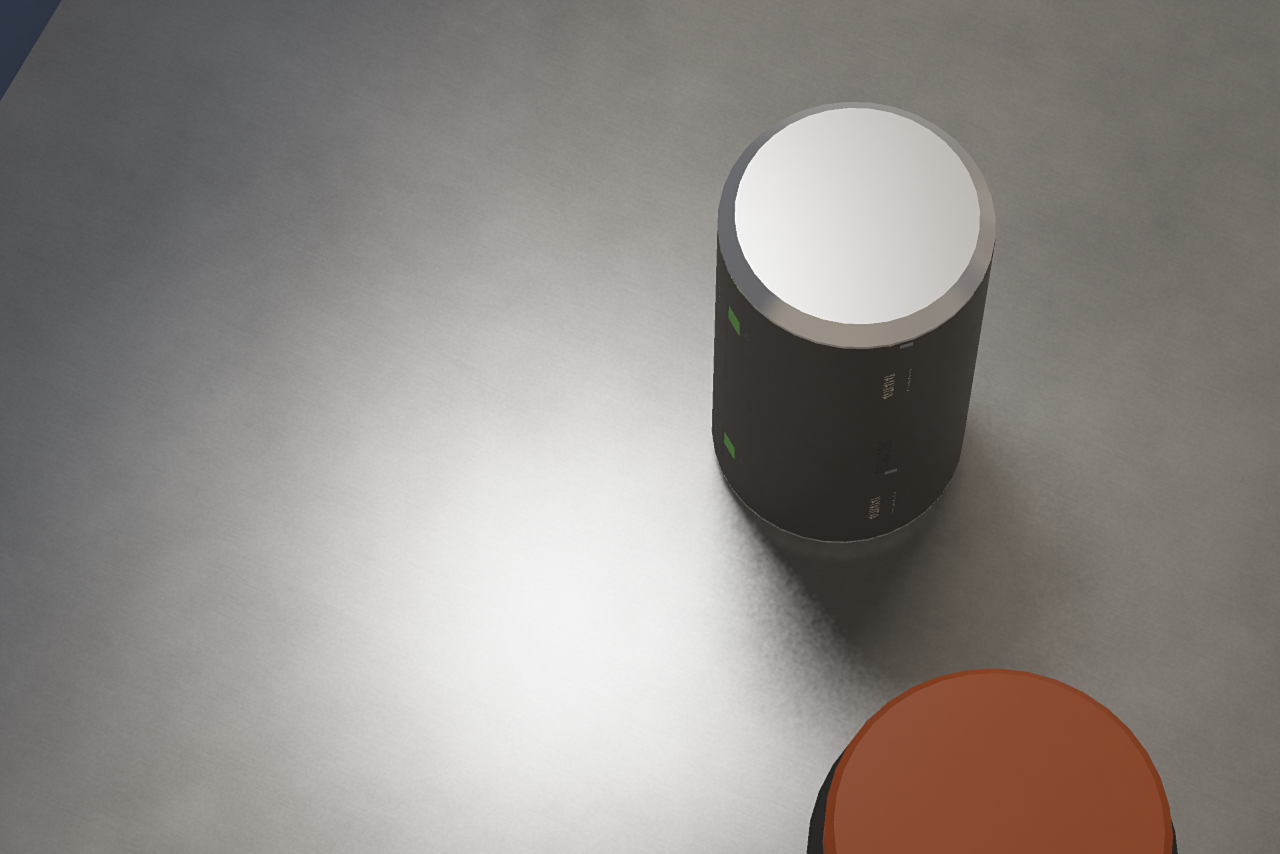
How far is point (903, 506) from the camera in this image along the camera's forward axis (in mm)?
1045

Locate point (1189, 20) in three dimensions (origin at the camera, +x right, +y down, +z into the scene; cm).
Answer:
(15.2, -11.2, 112.8)

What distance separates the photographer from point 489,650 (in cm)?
104.8

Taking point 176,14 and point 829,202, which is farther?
point 176,14

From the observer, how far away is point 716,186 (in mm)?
1106

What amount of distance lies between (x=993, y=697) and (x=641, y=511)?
0.164 metres

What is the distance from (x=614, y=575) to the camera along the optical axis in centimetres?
105.7

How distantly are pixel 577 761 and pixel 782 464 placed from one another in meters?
0.092

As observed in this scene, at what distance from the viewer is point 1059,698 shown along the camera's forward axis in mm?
927

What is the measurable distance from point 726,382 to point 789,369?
0.044m

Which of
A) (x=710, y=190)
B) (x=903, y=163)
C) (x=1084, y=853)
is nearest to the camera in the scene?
(x=1084, y=853)

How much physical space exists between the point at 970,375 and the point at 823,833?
14.6cm

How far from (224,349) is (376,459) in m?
0.053

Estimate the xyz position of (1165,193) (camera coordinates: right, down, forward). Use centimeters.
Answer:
(14.2, -6.3, 110.5)

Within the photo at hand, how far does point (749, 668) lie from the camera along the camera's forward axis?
1046 millimetres

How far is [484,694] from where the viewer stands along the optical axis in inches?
41.07

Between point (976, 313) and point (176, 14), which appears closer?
point (976, 313)

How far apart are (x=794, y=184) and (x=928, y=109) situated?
15.7cm

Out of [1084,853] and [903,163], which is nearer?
[1084,853]

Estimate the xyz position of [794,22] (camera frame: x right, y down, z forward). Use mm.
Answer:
(43, -112, 1128)

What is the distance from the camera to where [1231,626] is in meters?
1.051

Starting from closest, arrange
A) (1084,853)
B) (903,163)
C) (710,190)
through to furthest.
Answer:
(1084,853)
(903,163)
(710,190)

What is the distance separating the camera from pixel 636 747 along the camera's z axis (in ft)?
3.402
